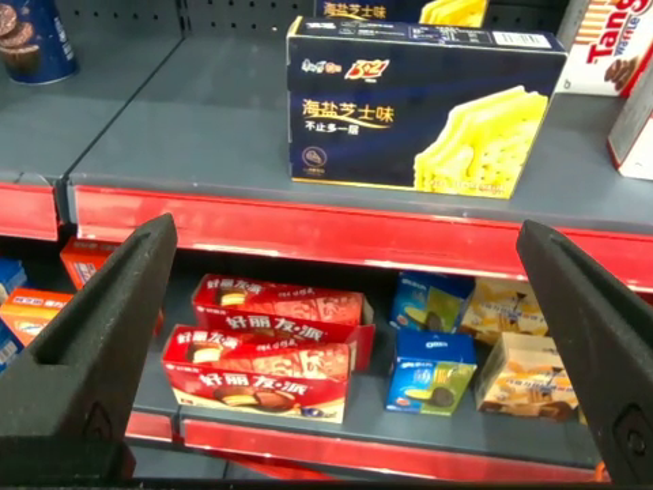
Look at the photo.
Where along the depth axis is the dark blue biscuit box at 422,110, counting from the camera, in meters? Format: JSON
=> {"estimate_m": 0.245}
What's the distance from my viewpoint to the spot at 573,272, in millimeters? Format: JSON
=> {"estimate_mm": 100}
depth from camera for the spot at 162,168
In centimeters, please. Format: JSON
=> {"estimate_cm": 29.7}
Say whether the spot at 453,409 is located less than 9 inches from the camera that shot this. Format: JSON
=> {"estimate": false}
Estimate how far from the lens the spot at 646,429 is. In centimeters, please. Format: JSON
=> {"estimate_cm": 7.5}
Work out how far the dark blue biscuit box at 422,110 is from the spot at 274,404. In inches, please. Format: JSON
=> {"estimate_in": 15.4}
